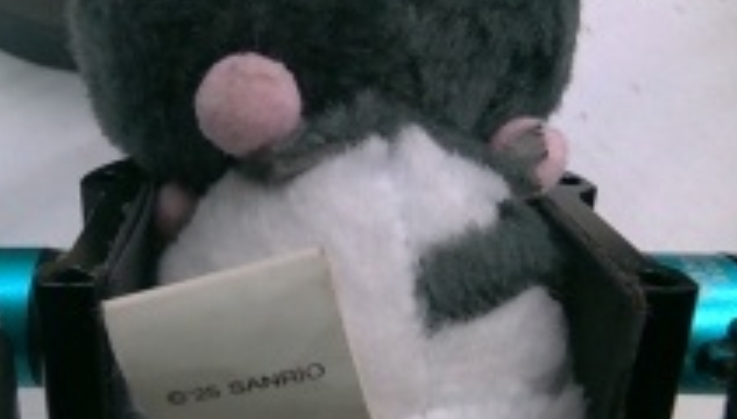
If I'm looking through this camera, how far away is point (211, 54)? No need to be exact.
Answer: 8cm
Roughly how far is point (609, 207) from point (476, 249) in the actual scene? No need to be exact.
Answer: 26cm
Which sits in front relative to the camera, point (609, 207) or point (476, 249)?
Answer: point (476, 249)
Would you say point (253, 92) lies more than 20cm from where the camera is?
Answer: nope
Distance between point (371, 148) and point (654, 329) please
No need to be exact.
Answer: 3cm
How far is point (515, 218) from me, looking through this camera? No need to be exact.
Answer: 8cm
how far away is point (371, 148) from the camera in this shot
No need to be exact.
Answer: 8cm
